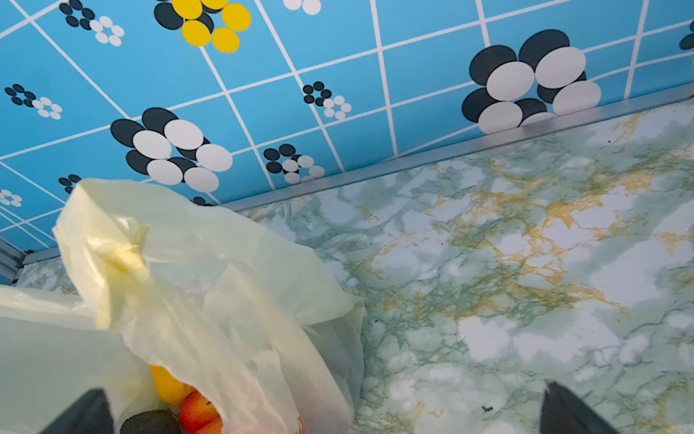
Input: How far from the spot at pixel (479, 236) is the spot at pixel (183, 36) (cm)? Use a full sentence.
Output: The vector from the spot at pixel (183, 36) to the spot at pixel (479, 236) has a length of 40.6 centimeters.
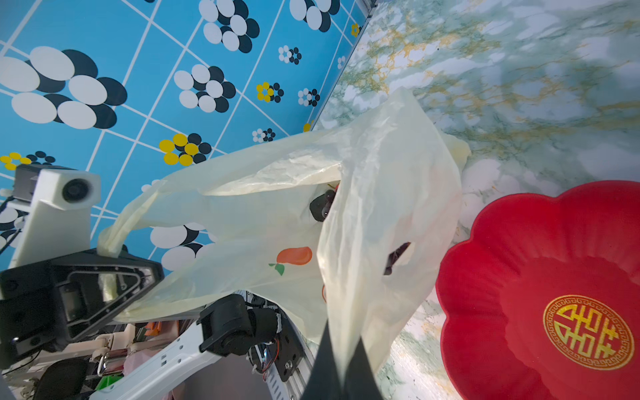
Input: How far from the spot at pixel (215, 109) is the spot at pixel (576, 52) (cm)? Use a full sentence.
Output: The vector from the spot at pixel (576, 52) to the spot at pixel (215, 109) has a length of 64.9 centimeters.
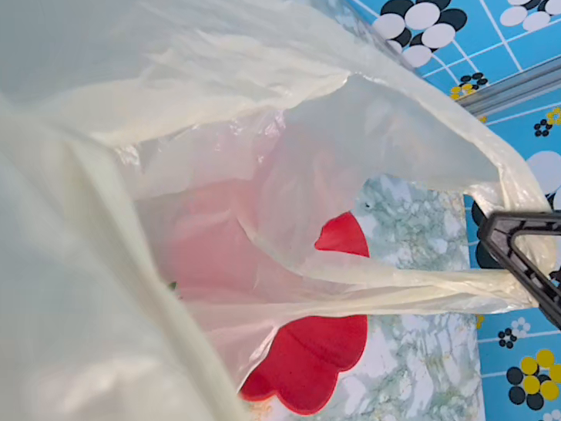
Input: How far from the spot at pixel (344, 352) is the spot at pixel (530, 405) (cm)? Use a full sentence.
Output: The vector from the spot at pixel (530, 405) to the spot at pixel (344, 352) has a length of 46.3 centimeters.
